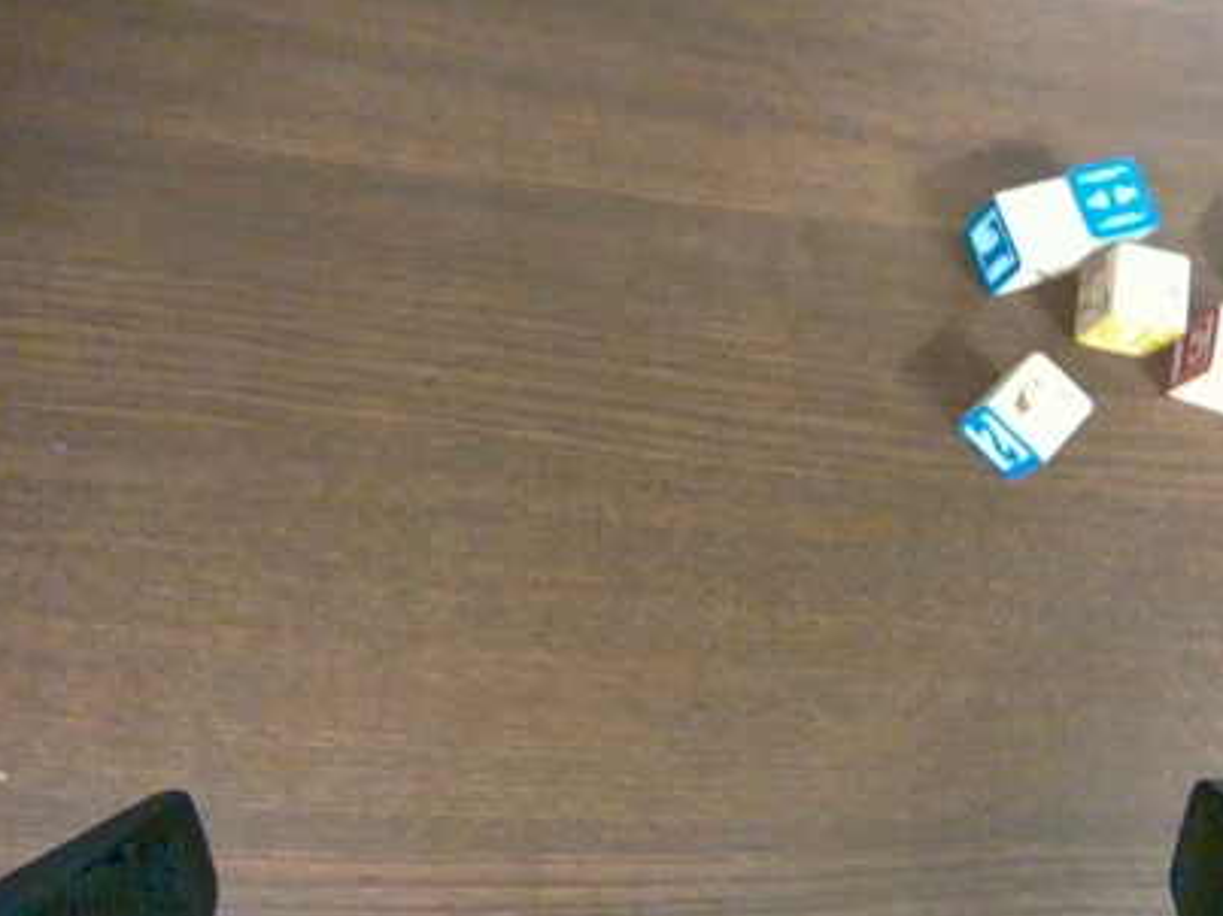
Query: Please check if the blue-and-white block at (x=1045, y=222)'s width goes beyond 2 centimeters. Answer yes or no.
Result: yes
Query: How far away does the blue-and-white block at (x=1045, y=222) sit from the point where this was shot? I need it in centimeters.
Result: ~37.1 centimeters
Query: Measure longest side of the blue-and-white block at (x=1045, y=222). I need it in centimeters.
Result: ~7.1 centimeters
